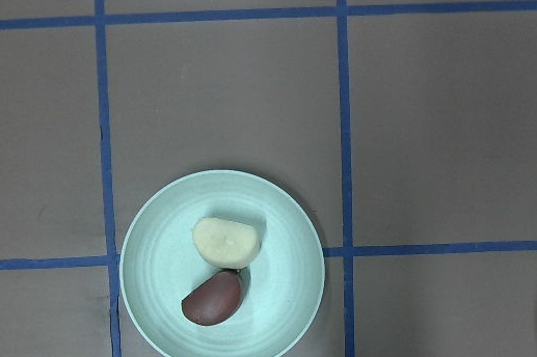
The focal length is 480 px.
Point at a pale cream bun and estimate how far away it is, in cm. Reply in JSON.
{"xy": [226, 241], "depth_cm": 44.9}
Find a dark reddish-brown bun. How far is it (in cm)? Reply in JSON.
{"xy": [212, 298], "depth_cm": 45.1}
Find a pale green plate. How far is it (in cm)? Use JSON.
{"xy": [292, 279], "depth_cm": 49.1}
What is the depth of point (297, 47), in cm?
48.4
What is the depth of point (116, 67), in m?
0.49
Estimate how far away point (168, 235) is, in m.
0.49
